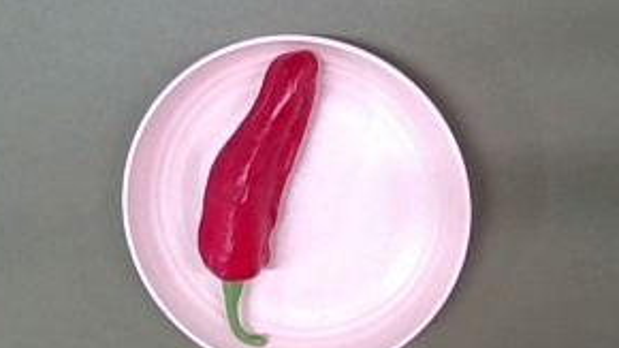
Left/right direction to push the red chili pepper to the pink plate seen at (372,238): right.
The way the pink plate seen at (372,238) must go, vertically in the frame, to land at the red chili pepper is up.
